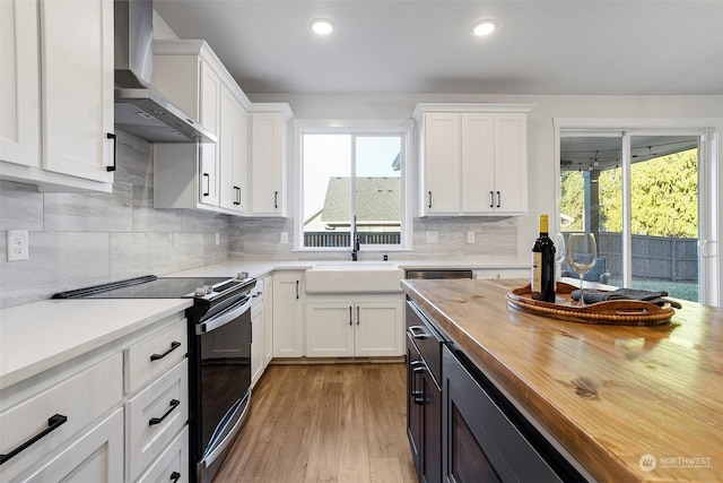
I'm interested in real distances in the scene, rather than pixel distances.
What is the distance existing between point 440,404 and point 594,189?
12.3 ft

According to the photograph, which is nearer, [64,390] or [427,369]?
[64,390]

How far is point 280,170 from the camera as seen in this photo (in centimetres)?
333

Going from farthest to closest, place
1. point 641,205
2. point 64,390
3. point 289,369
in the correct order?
point 641,205 → point 289,369 → point 64,390

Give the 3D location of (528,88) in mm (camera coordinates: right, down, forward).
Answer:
(1718, -1572, 3535)

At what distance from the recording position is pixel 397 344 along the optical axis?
3.04 metres

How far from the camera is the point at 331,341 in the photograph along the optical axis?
303cm

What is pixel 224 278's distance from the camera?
2066 millimetres

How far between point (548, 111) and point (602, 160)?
855 millimetres

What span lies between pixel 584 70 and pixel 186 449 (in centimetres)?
410

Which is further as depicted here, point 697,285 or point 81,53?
point 697,285

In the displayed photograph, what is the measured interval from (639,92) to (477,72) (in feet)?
6.33

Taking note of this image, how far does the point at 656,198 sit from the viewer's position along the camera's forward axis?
12.5ft

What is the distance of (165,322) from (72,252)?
709 millimetres

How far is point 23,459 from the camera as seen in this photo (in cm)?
73

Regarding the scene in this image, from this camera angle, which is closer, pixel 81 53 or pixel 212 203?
pixel 81 53

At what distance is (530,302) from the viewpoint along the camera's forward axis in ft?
3.56

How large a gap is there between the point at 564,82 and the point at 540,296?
3.20 metres

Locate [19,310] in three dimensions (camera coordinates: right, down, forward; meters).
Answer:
(-1.24, 0.25, 1.25)

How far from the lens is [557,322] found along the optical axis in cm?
95

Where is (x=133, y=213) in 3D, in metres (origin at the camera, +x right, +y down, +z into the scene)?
(-1.36, -0.17, 2.05)

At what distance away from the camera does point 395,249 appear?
12.1 ft

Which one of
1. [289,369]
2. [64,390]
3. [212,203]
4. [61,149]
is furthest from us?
[289,369]
